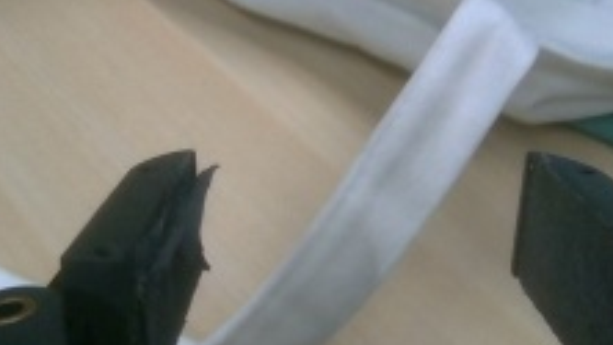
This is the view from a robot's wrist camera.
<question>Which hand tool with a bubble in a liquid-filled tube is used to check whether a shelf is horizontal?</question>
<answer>A spirit level</answer>
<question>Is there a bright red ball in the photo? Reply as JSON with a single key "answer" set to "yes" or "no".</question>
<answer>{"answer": "no"}</answer>
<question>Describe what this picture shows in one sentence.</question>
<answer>A pale fabric strap runs diagonally across a light wood-look surface between two dark gripper jaws, with more pale fabric at the top.</answer>
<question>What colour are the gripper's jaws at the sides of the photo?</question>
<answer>Black or dark grey</answer>
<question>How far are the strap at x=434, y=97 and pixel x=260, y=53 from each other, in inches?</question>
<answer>3.8 inches</answer>
